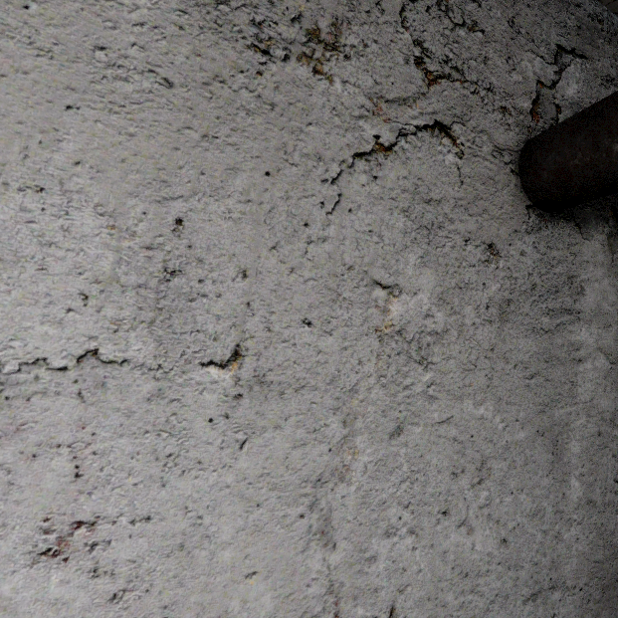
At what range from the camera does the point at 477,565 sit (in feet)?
6.63

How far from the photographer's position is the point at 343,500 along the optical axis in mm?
1732

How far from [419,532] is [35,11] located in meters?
3.21

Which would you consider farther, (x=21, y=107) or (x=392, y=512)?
(x=392, y=512)

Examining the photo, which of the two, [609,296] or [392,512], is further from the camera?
[609,296]

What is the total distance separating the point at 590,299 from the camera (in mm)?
2533

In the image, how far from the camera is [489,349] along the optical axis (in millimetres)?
2141

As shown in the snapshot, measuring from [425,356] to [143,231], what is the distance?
169 cm

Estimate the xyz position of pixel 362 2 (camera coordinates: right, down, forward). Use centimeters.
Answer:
(32, -185, 193)

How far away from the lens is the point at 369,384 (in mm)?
1820

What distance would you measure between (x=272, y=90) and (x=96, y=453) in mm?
1952

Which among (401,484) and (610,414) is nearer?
(401,484)

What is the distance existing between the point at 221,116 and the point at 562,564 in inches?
144

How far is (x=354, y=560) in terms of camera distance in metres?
1.74

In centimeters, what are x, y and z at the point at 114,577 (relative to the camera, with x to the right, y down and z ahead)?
(-83, 115, 135)

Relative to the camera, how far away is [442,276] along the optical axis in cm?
204

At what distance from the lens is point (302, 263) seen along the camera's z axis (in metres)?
1.71

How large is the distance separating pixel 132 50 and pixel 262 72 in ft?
2.00

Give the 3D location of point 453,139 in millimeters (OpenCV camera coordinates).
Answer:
(958, -1124, 2122)

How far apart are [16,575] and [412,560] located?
191cm

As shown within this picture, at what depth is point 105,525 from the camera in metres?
1.35

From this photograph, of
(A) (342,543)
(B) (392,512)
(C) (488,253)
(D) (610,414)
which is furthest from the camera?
(D) (610,414)

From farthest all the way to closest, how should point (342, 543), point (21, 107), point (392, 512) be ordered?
point (392, 512) → point (342, 543) → point (21, 107)
